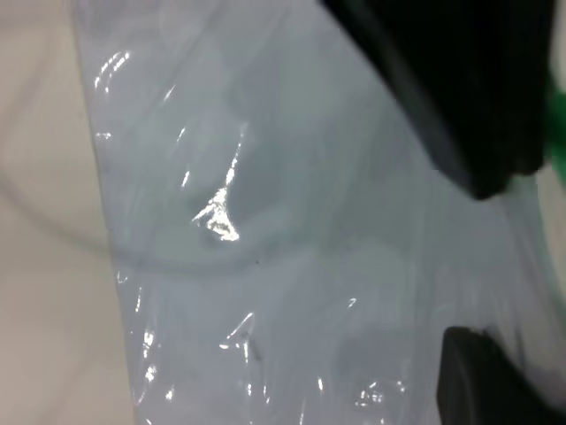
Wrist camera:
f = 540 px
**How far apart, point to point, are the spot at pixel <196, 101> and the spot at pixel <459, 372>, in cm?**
20.8 cm

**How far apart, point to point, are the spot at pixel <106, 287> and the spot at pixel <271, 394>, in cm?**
9.3 cm

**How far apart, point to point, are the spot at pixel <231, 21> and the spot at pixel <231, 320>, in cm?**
15.6 cm

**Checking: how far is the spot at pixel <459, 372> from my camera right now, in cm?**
10.7 cm

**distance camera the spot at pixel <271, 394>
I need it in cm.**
23.5 cm

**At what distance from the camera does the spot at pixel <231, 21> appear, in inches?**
11.3 in

